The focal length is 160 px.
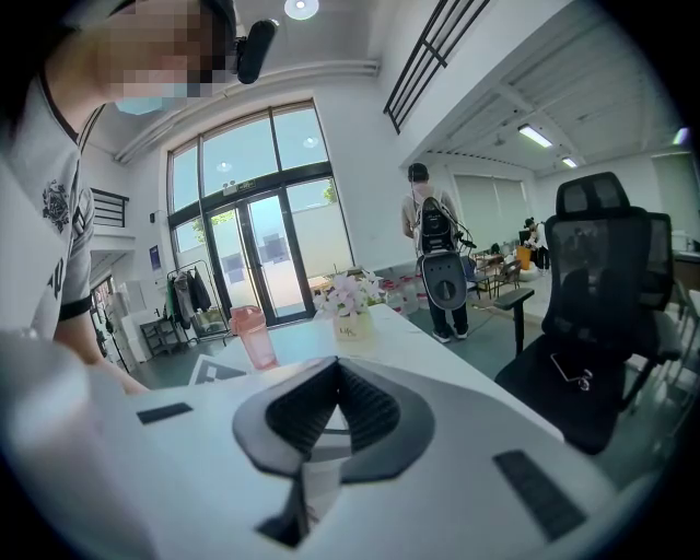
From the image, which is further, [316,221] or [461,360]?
[316,221]

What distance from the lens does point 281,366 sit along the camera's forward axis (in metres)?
0.408

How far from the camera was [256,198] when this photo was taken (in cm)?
256.2

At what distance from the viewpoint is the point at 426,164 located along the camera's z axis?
2447mm

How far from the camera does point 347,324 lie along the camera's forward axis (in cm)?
46.1

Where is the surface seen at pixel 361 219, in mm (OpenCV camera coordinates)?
(322, -953, 2513)

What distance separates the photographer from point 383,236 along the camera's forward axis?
8.448 ft

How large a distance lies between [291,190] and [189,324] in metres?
3.069

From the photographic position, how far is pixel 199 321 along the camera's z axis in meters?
2.618

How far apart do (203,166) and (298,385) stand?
4.144 metres

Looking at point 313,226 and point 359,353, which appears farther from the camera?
point 313,226

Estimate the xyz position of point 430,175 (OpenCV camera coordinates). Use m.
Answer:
(1.614, -1.882, 2.486)

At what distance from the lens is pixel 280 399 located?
6.0cm

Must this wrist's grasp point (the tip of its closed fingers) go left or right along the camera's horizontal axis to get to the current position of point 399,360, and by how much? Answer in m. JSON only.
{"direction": "right", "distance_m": 0.139}

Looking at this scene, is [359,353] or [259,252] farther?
[259,252]

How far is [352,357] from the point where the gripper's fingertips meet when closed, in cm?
32.6

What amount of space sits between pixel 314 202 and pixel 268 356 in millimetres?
2778

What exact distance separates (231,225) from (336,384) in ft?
10.944

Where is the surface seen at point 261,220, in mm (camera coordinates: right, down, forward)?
(-1385, -1038, 2650)

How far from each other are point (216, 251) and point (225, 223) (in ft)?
1.755

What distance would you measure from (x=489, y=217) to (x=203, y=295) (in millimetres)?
5738

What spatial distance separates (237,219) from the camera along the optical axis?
8.442ft

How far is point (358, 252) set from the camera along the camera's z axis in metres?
2.571

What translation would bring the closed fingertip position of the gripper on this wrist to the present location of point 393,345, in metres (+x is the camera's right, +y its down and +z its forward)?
(0.143, 0.118, 0.297)

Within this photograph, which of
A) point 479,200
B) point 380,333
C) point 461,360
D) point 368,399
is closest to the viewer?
point 368,399

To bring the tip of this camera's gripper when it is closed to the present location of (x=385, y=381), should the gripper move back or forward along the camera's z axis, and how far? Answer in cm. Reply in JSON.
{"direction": "back", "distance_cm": 3.4}

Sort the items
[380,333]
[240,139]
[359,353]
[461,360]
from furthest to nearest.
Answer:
1. [240,139]
2. [380,333]
3. [359,353]
4. [461,360]
